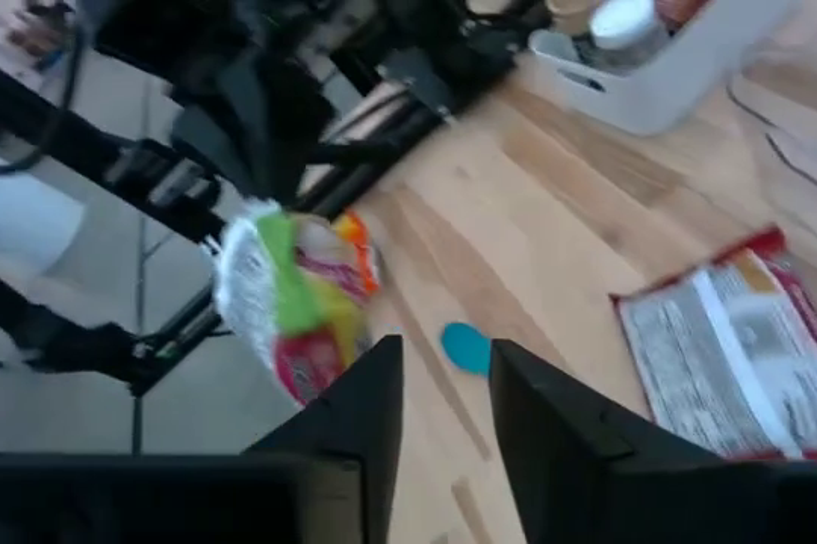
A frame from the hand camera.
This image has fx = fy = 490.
sideways and vertical correction to aim the gripper at the red ramen packet?
A: left 18.7 cm; down 10.0 cm B: left 18.7 cm; up 10.0 cm C: right 18.7 cm; up 10.0 cm D: right 18.7 cm; down 10.0 cm
D: right 18.7 cm; down 10.0 cm
how far do the fingers have to go forward to get to the red ramen packet
A: 14.0 cm B: 6.8 cm
A: 14.0 cm
